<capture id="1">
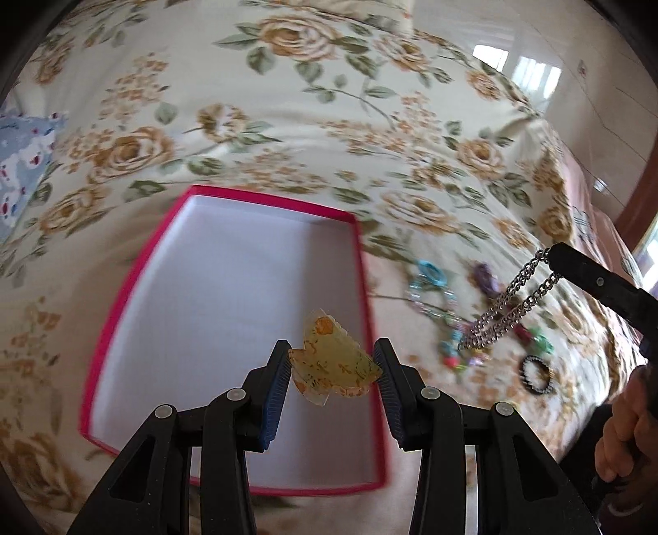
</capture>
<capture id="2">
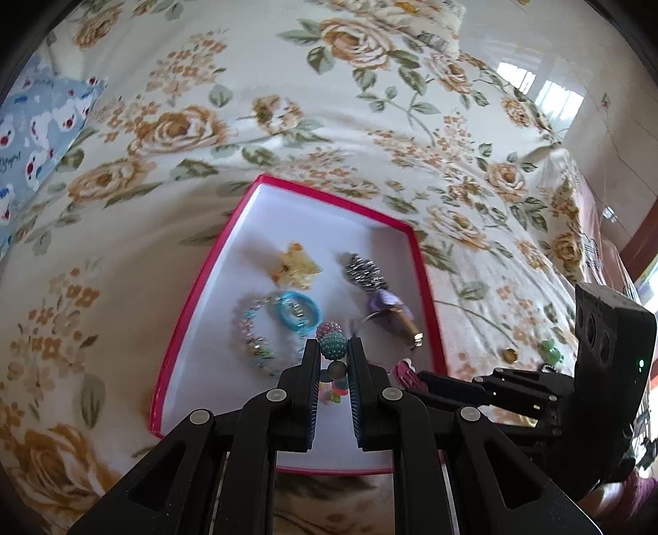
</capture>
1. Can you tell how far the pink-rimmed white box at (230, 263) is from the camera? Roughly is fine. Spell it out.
two hundred twenty-one millimetres
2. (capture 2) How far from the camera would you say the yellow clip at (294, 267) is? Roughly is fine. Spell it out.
two hundred eighteen millimetres
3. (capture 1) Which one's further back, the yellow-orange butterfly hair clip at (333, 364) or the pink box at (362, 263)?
the pink box
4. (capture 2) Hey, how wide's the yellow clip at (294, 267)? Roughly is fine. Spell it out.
forty millimetres
